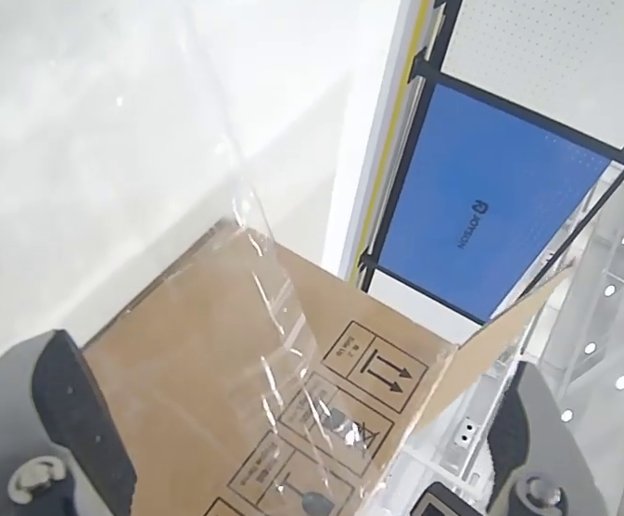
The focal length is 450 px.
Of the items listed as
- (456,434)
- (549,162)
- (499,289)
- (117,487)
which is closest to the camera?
(117,487)

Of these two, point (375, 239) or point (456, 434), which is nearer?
point (375, 239)

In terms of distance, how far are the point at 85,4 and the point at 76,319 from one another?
0.131 meters

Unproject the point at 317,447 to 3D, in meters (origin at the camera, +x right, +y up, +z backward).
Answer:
(0.003, -0.092, -0.205)

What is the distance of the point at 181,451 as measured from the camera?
0.196m

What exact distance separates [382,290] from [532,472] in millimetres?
3600

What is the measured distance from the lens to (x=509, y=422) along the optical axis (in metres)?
0.100

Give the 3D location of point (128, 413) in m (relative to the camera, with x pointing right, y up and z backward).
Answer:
(-0.091, -0.076, -0.206)

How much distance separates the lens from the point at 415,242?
3145 mm

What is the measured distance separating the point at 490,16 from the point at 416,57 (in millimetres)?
373

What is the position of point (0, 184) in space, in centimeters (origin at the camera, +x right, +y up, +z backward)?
(-10.6, 2.6, -15.2)

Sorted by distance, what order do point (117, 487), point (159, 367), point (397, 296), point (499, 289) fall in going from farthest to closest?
point (397, 296), point (499, 289), point (159, 367), point (117, 487)

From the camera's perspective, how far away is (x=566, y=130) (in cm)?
224.4

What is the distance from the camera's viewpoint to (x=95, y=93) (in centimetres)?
17.2

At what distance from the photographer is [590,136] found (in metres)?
2.201

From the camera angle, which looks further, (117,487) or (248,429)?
(248,429)

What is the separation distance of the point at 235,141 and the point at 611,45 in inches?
88.87

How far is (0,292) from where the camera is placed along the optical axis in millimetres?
167

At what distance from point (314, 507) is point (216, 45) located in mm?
216

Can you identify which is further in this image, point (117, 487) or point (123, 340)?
point (123, 340)

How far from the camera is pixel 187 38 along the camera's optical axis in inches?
7.96

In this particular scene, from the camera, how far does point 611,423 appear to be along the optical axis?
5.355m

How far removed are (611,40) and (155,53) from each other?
7.598 feet
